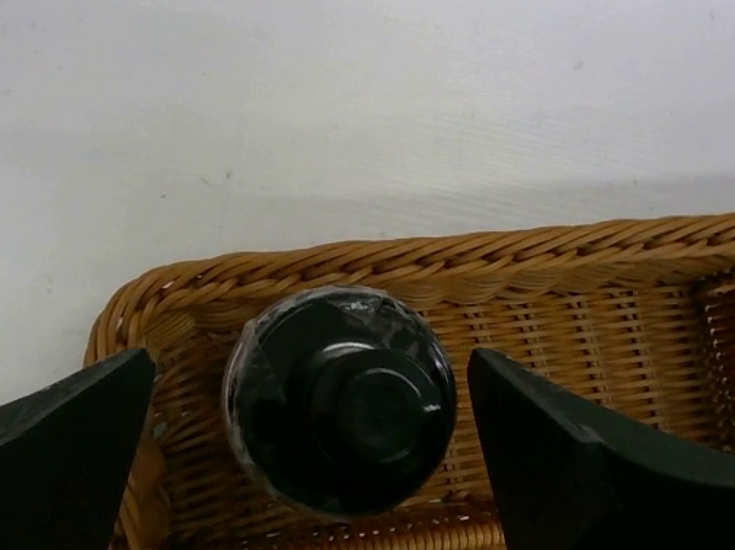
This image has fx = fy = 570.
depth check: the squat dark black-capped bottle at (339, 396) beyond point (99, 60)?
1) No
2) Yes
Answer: 1
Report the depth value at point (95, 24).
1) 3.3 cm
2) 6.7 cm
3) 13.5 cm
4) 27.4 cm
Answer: 4
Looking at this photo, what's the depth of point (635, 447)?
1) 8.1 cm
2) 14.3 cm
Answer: 1
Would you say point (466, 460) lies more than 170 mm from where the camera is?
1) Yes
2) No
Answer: 1
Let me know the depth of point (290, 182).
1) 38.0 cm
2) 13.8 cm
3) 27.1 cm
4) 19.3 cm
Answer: 3
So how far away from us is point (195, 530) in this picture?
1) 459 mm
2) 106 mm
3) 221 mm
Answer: 3
